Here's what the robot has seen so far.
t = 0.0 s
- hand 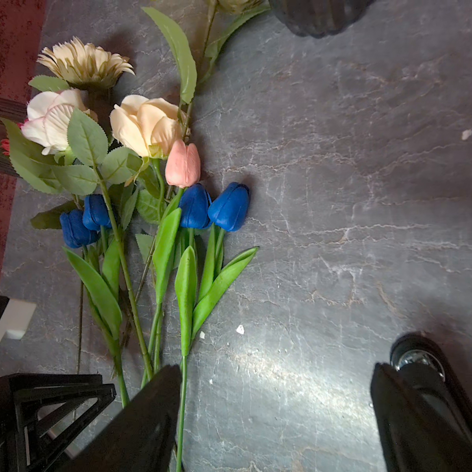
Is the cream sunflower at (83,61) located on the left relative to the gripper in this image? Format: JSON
{"estimate": true}
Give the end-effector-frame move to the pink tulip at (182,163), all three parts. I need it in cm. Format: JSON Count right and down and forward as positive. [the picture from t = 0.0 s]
{"right_cm": -9.3, "down_cm": -2.5, "forward_cm": 20.2}
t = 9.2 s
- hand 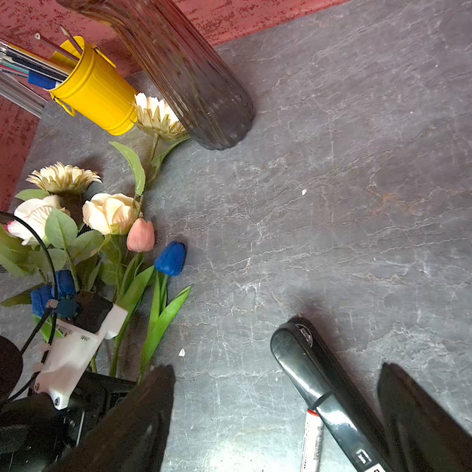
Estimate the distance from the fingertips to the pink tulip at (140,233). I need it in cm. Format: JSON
{"estimate_cm": 34.0}
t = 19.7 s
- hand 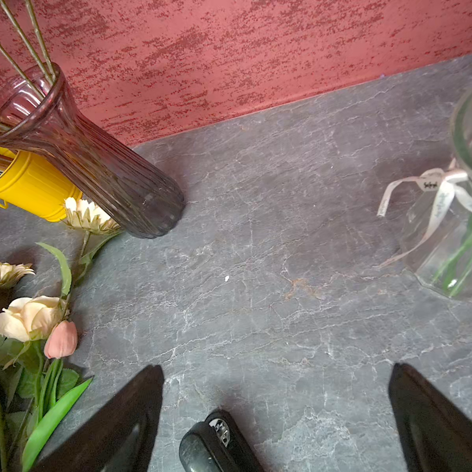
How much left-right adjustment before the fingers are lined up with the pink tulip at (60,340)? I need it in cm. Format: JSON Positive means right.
{"right_cm": -28.3}
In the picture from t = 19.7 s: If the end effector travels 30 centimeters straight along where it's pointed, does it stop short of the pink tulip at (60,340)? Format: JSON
{"estimate": false}
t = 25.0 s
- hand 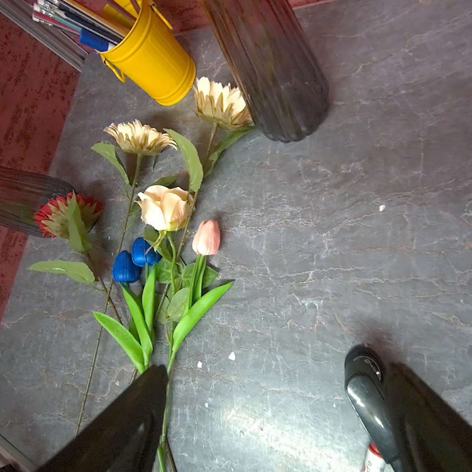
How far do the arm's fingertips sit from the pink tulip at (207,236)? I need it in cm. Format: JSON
{"estimate_cm": 25.9}
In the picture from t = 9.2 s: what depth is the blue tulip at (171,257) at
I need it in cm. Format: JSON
{"estimate_cm": 34.5}
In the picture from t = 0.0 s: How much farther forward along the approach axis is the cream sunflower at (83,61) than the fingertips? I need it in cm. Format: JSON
{"estimate_cm": 30.2}
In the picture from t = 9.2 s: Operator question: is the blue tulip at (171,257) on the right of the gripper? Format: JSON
{"estimate": false}
